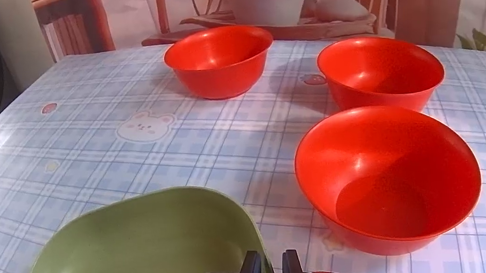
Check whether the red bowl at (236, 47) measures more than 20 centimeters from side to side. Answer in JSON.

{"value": false}

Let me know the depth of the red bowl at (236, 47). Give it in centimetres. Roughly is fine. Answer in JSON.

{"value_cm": 41}

